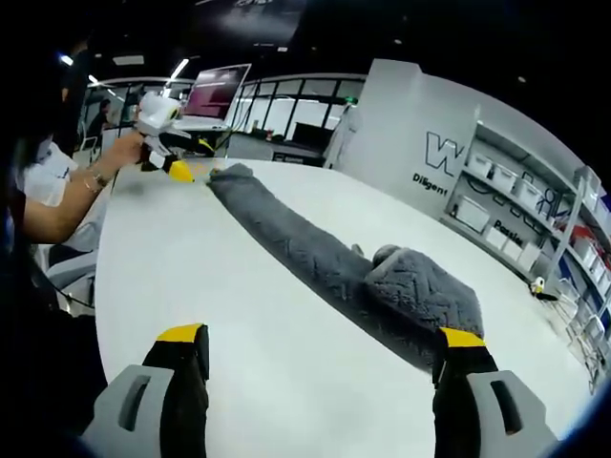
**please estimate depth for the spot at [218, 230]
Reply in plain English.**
The distance from the camera to the spot at [218, 230] is 26.7 cm.

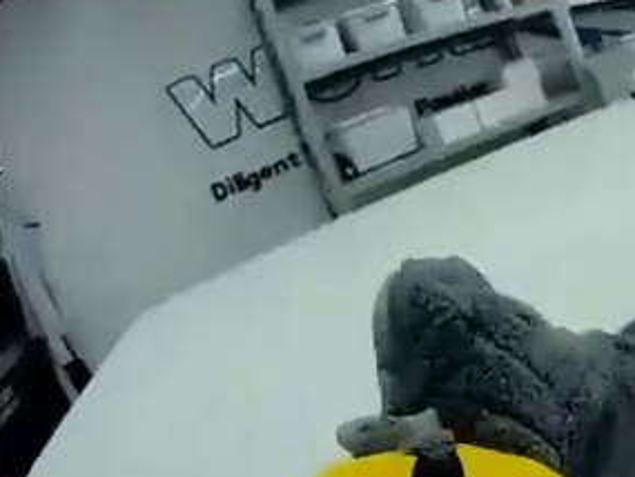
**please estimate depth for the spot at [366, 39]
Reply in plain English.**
The distance from the camera to the spot at [366, 39] is 218.6 cm.

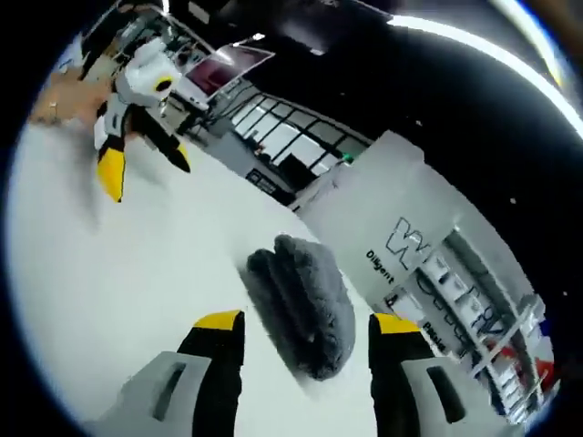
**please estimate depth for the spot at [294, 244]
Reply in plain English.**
The distance from the camera to the spot at [294, 244] is 25.1 cm.

